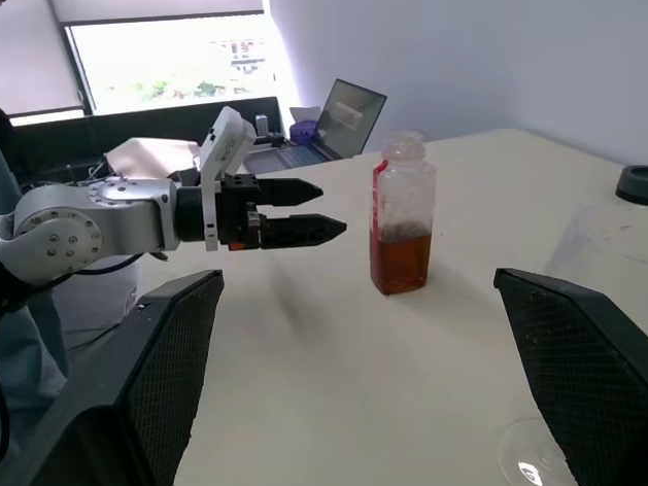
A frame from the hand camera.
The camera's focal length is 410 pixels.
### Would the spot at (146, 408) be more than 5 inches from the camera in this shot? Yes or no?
no

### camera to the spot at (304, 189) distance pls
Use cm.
39.1

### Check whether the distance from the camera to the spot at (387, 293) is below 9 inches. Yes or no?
no

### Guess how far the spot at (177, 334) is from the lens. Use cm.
7.2

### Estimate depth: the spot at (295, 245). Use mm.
353

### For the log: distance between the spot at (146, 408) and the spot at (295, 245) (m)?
0.294

